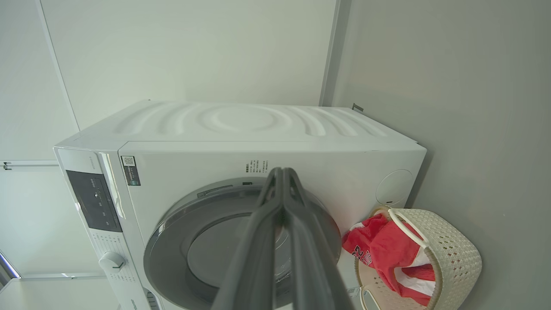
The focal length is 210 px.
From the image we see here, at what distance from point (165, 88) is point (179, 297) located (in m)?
0.74

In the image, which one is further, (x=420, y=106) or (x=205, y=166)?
(x=420, y=106)

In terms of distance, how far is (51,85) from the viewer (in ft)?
2.47

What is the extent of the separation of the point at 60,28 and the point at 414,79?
1.16m

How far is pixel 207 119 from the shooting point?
0.56 metres

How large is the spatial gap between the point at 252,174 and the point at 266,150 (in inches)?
2.28

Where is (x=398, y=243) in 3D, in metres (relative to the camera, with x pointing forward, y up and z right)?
(0.449, -0.190, 0.270)

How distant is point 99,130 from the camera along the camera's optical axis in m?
0.44

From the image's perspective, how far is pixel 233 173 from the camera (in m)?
0.43

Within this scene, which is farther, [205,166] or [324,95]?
[324,95]

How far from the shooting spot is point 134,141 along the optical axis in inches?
16.00

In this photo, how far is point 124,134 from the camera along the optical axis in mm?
431

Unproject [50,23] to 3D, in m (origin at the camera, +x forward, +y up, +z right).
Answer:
(0.696, 0.460, -0.776)

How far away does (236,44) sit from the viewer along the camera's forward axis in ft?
2.76

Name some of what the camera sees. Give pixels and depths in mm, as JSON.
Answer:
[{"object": "machine", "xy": [241, 142], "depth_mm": 438}]

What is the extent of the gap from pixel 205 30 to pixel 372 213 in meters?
0.84

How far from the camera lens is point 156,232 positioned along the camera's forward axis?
15.05 inches

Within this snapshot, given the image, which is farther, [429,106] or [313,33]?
[313,33]
